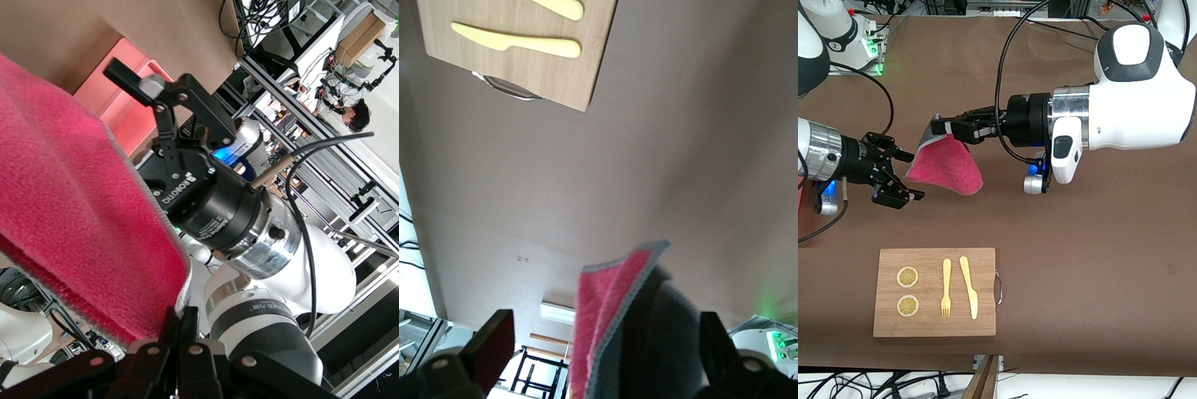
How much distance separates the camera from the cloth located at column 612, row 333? The camera is 13.6 cm from the cloth located at column 612, row 333.
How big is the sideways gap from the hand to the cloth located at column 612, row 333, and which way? Something like 0.3 cm to the right.
